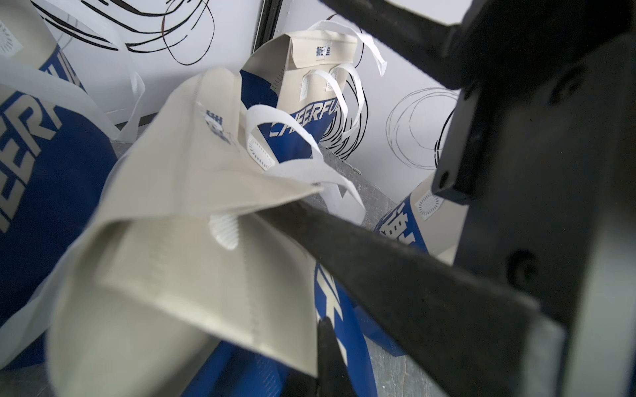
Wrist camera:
Query: From this vantage point, how far off is the point at (434, 249) (millimetres)? A rough figure will do.
Result: 237 mm
Query: I need to know: is the point at (56, 132) over 100 mm from the camera? True or false?
Result: true
Query: Distance of the point at (382, 19) from camera < 200 mm? True or false?
Result: true
Query: What's the 3D distance the point at (301, 53) to the point at (56, 132) (millimetres)? A rough figure will do.
Result: 229 mm
Query: Determine whether the point at (89, 167) is positioned farther from the camera than the point at (301, 53). True or false?
Result: false
Query: How far is the point at (394, 211) from me, looking through this camera (millimetres)? A rough figure will do.
Result: 325 mm
